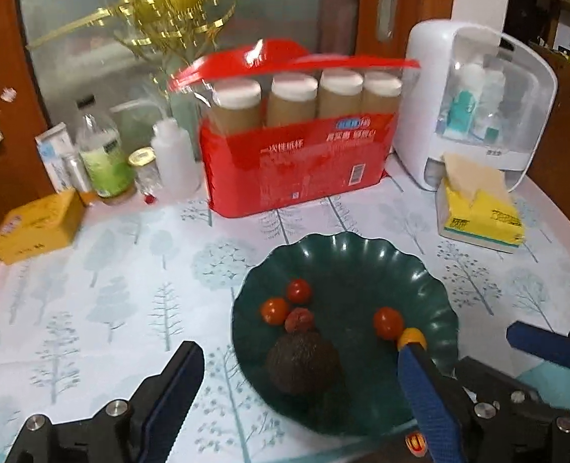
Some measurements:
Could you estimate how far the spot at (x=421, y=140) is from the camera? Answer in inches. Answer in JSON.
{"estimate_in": 17.1}
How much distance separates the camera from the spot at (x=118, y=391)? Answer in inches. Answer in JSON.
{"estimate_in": 10.3}
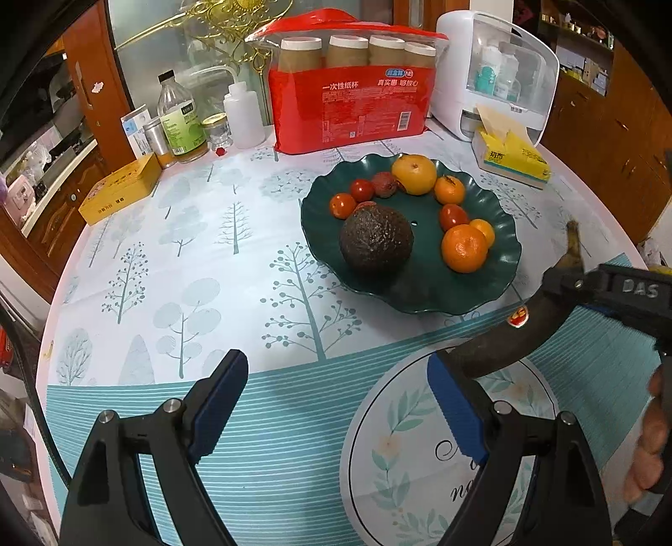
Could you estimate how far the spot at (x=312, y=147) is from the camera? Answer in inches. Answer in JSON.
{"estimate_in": 14.4}
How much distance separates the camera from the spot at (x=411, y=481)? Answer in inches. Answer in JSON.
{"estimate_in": 5.5}
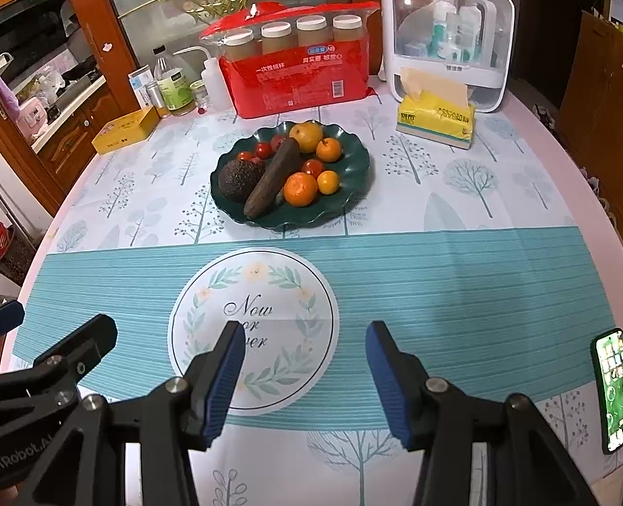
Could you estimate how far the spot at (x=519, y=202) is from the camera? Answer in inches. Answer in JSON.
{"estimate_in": 14.2}
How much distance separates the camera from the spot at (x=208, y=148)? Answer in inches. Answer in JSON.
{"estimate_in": 20.7}
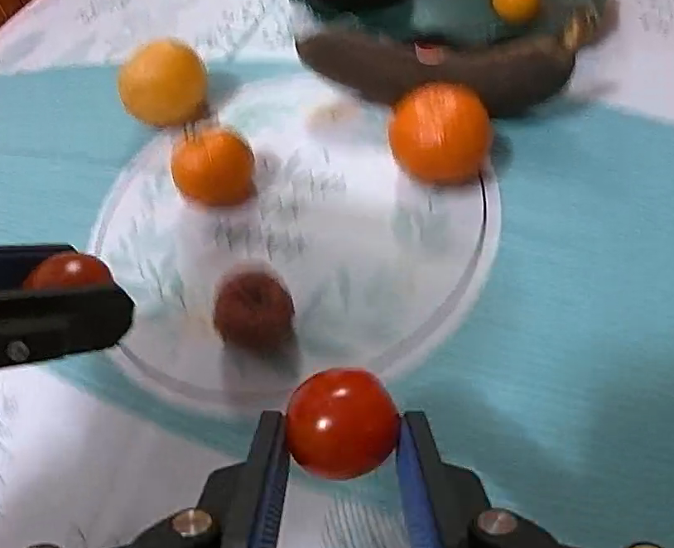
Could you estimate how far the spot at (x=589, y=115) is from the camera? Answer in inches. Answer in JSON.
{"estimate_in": 9.4}
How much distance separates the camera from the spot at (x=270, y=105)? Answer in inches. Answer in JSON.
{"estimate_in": 11.0}
